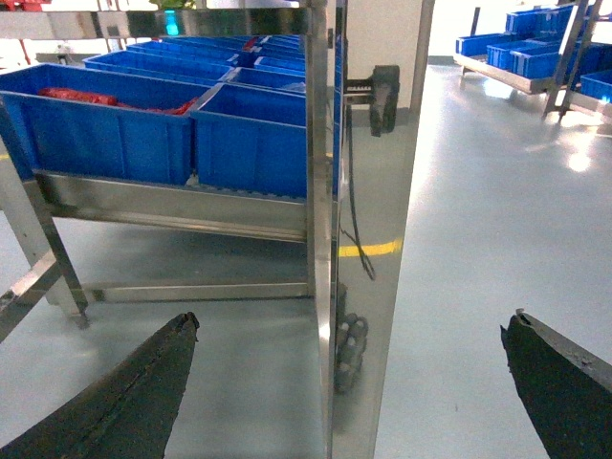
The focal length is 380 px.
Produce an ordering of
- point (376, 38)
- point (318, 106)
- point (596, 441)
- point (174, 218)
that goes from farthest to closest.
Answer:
1. point (174, 218)
2. point (318, 106)
3. point (376, 38)
4. point (596, 441)

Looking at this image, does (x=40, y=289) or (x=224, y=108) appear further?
(x=224, y=108)

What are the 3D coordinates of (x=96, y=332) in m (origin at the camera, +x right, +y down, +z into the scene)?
(-0.509, 0.225, 0.905)

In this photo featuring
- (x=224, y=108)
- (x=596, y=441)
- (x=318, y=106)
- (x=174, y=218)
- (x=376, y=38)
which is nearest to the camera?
(x=596, y=441)

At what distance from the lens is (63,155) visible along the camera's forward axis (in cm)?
85.2

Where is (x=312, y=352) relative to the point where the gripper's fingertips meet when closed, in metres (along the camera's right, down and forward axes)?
(-0.006, 0.235, 0.759)

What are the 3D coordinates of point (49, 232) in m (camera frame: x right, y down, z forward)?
(-0.538, -0.010, 0.784)

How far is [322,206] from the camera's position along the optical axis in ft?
2.502

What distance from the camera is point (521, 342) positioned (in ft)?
0.298

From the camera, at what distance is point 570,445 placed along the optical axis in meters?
0.077

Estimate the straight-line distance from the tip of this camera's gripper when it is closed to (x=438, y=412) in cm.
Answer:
73.7

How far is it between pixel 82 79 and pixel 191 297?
2.243ft

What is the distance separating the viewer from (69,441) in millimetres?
62

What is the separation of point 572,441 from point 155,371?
3.44 inches

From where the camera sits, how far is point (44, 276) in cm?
76.2

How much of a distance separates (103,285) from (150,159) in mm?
343

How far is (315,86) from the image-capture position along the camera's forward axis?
66.7 centimetres

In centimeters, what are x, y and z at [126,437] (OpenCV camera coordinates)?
(-3.6, 3.9, 7.4)

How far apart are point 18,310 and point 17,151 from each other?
0.294 meters

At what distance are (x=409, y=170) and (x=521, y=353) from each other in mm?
126

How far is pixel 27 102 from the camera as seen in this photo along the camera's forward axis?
786 mm

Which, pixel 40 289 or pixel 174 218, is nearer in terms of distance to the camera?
pixel 40 289

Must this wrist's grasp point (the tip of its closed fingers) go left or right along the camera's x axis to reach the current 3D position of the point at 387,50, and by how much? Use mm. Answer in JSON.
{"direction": "right", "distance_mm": 24}

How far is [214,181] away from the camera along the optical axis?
90.0 centimetres

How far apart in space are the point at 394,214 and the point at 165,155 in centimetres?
76.0

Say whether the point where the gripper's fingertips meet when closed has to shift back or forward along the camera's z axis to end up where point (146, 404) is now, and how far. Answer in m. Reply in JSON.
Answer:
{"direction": "back", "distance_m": 0.021}

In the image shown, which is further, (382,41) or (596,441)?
(382,41)
